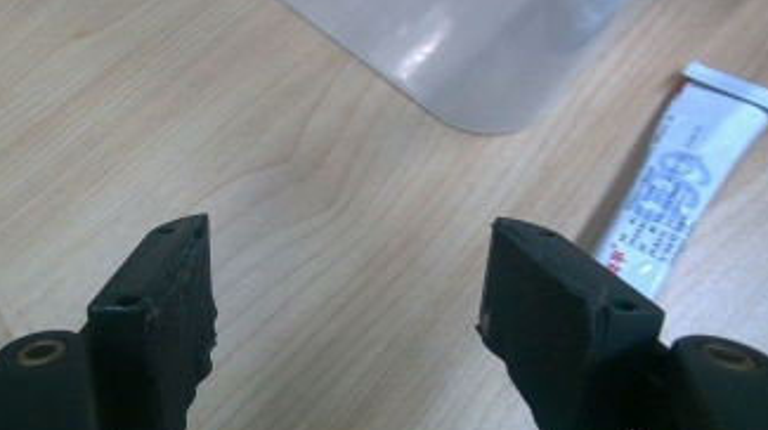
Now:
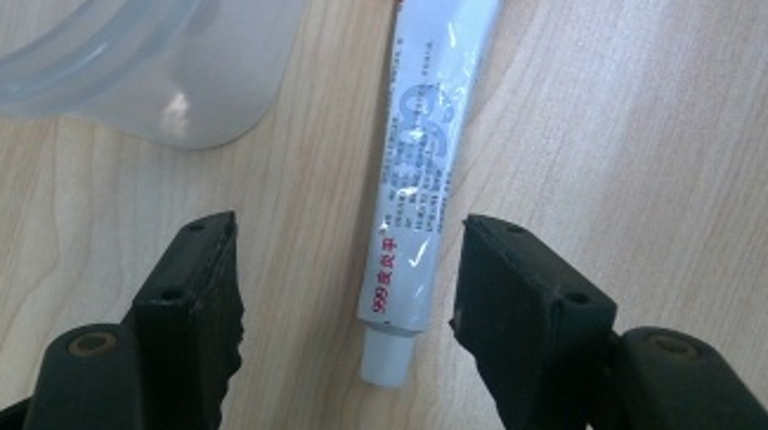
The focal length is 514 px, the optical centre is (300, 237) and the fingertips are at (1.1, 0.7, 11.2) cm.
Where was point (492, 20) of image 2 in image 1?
[761, 130]
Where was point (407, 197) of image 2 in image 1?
[647, 227]
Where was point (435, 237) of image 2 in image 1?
[665, 266]
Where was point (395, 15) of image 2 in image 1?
[669, 101]
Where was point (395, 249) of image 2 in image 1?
[623, 263]
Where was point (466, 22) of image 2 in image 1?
[738, 124]
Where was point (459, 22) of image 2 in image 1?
[731, 122]
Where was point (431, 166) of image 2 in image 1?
[677, 212]
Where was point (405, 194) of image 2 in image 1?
[645, 224]
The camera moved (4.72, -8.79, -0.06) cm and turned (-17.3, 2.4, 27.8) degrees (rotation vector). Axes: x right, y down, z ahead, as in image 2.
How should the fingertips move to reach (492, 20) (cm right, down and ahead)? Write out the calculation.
Same point in image 1: (761, 130)
Lens distortion: small
Without the rotation = (761, 130) rotated by (17.3, -2.4, -27.8) degrees = (650, -279)
Parallax in y = -279 - 20 = -299 px
Pixels from centre = -279 - 237 = -516 px
Depth = (focal length · move down - pixels from centre · move ahead) / parallax = (514 · (-8.79) - (-516) · (-0.06)) / (-299) = (-4518.06 - 30.96) / (-299) = -4549.02 / (-299) = 15.2 cm
Right of the camera = (x - centre x) · depth / focal length = (492 - 300) · 15.2 / 514 = 5.7 cm
Down from the camera = (y - centre y) · depth / focal length = (20 - 237) · 15.2 / 514 = -6.4 cm
Offset = (right, down, depth) - fingertips = (5.7, -6.4, 15.2) - (1.1, 0.7, 11.2) = (4.6, -7.1, 4.0) cm
Between the fingers? no
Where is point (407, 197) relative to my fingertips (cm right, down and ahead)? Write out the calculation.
Same point in image 1: (647, 227)
Lens distortion: small
Without the rotation = (647, 227) rotated by (17.3, -2.4, -27.8) degrees = (565, -99)
Parallax in y = -99 - 197 = -296 px
Pixels from centre = -99 - 237 = -336 px
Depth = (focal length · move down - pixels from centre · move ahead) / parallax = (514 · (-8.79) - (-336) · (-0.06)) / (-296) = (-4518.06 - 20.16) / (-296) = -4538.22 / (-296) = 15.3 cm
Right of the camera = (x - centre x) · depth / focal length = (407 - 300) · 15.3 / 514 = 3.2 cm
Down from the camera = (y - centre y) · depth / focal length = (197 - 237) · 15.3 / 514 = -1.2 cm
Offset = (right, down, depth) - fingertips = (3.2, -1.2, 15.3) - (1.1, 0.7, 11.2) = (2.1, -1.9, 4.1) cm
Between the fingers? no
